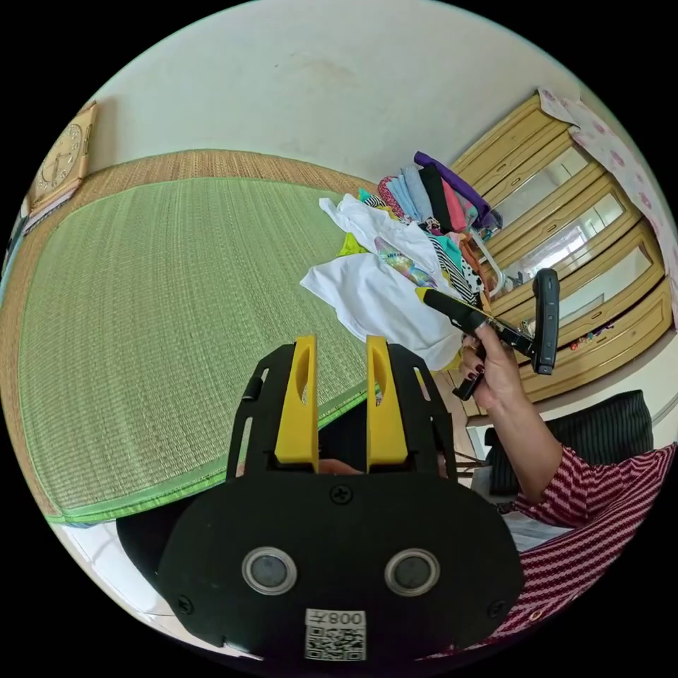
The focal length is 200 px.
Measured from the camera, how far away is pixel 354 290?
490 millimetres

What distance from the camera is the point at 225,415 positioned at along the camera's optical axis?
0.866 ft

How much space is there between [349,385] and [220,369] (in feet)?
0.81

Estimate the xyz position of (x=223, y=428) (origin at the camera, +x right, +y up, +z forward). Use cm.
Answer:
(-18.0, -12.6, 25.4)

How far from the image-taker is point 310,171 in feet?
2.30

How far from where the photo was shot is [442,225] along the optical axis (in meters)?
0.84

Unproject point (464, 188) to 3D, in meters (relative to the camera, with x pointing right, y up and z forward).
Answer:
(0.668, 0.854, 0.750)

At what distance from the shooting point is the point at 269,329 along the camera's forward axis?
362mm

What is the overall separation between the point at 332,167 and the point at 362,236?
2.158 feet

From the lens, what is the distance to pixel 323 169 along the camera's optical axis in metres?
0.77

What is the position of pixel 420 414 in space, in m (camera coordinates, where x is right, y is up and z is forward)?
(0.032, -0.028, 0.074)

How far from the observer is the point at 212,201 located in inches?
15.50

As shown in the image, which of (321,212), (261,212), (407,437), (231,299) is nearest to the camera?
(407,437)

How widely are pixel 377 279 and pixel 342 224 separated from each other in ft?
0.88

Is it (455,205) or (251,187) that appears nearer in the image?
(251,187)

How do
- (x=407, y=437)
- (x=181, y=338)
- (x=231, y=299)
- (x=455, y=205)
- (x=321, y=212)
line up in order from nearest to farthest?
1. (x=407, y=437)
2. (x=181, y=338)
3. (x=231, y=299)
4. (x=321, y=212)
5. (x=455, y=205)

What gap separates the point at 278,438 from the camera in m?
0.07

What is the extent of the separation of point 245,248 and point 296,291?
16.4 centimetres

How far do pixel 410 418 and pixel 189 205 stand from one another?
0.65 meters

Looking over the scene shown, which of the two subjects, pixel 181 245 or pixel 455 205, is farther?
pixel 455 205

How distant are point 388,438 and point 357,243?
0.61 metres

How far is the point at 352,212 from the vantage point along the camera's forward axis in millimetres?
603

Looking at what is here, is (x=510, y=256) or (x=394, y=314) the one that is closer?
(x=394, y=314)
